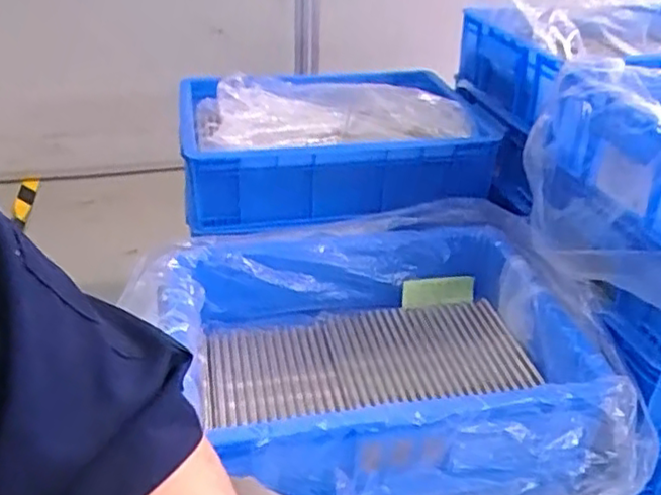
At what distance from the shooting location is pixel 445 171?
0.851 metres

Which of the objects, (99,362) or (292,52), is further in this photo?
(292,52)

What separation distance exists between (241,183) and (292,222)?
0.082 metres

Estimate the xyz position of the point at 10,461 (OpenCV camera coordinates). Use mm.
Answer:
(-118, 79, 247)

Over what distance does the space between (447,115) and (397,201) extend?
0.481ft

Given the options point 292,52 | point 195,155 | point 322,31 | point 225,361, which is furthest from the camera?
point 292,52

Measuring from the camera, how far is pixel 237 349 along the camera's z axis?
753 millimetres

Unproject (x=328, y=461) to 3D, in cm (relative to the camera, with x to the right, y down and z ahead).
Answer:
(-0.1, 19.0, 59.4)

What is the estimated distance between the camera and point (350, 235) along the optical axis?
2.730 ft

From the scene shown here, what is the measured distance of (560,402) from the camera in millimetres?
604

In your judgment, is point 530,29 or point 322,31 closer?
point 530,29

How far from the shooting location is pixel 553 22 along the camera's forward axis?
850mm

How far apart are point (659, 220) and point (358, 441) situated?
0.333 meters

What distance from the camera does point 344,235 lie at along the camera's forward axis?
0.834m

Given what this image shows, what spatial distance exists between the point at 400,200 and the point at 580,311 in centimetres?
26.0

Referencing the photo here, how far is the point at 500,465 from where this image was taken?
1.971 ft

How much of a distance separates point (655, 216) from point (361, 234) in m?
0.354

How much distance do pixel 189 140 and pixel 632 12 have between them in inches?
25.32

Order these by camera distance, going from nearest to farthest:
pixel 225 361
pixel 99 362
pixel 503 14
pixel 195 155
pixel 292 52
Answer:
pixel 99 362, pixel 225 361, pixel 195 155, pixel 503 14, pixel 292 52

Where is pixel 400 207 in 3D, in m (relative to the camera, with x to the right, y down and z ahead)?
(0.089, -0.051, 0.845)

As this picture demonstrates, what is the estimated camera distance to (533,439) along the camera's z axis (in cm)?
60.1

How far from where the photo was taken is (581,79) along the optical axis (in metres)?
0.685

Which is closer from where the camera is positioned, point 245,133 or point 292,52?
point 245,133
